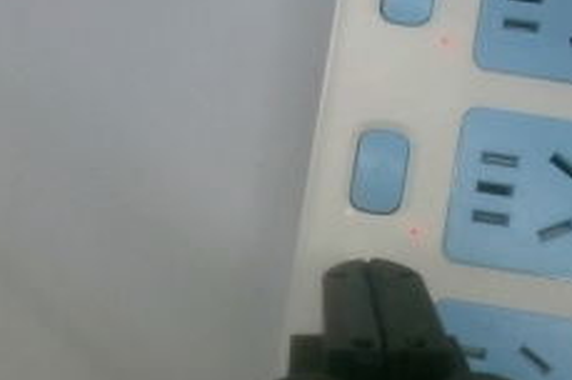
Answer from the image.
Prompt: If the rounded blue switch button stays put, which way does the white plastic power strip go to reach it, right or left?
Response: Left.

Prompt: If the fingers spread to 30 millimeters, is the rounded blue switch button narrow enough for them? (yes/no)
Response: Yes.

